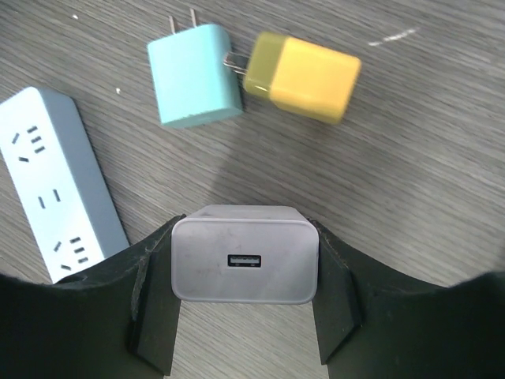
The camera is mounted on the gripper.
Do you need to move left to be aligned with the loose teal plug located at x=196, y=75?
yes
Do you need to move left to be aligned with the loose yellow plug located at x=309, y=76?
no
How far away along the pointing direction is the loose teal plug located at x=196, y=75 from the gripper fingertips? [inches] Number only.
2.2
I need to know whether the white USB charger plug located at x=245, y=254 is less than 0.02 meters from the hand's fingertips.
no
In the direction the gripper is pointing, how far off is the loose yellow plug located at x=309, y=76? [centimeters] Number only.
3.3
